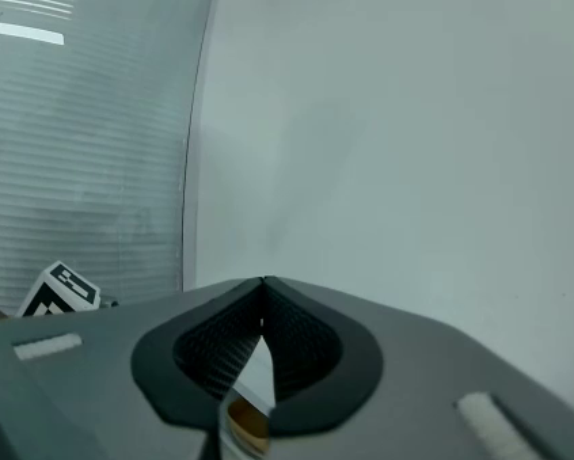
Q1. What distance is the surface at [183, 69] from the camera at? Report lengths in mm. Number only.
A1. 471

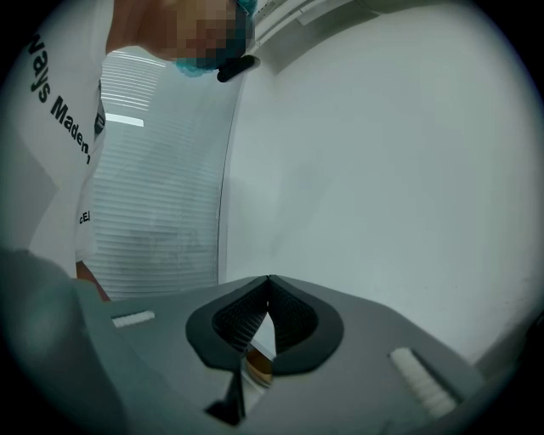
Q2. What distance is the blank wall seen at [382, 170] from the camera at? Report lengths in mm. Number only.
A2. 356

